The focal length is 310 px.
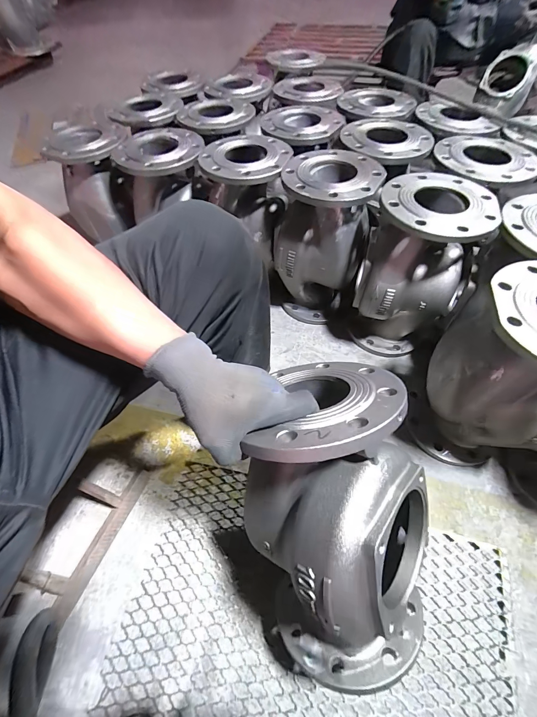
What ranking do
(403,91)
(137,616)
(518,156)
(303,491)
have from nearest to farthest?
1. (303,491)
2. (137,616)
3. (518,156)
4. (403,91)

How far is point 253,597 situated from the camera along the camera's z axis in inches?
21.51

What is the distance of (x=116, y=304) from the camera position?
29.5 centimetres

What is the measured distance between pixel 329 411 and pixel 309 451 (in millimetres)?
60

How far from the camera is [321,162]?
26.81 inches

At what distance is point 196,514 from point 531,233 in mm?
794

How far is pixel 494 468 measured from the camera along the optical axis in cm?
65.1

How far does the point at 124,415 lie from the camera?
739 mm

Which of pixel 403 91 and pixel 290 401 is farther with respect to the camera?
pixel 403 91

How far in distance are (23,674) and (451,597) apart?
62.0cm

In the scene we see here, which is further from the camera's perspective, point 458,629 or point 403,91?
point 403,91

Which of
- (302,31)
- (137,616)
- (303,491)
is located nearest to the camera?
(303,491)

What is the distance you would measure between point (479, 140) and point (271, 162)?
483 mm

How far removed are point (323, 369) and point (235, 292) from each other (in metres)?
0.17

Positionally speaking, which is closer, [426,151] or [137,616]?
[137,616]

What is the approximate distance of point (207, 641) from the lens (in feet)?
1.72

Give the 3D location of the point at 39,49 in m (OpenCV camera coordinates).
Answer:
(-1.341, -1.813, 1.811)

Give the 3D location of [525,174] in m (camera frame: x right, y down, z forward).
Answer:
(0.517, -0.369, 0.620)

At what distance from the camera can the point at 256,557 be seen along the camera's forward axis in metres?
0.57

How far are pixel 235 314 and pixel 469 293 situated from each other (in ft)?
1.62

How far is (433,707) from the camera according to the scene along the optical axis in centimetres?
46.9

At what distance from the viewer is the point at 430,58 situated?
1.16 metres

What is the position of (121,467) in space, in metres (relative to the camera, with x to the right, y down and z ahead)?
(-0.325, 0.242, 0.684)
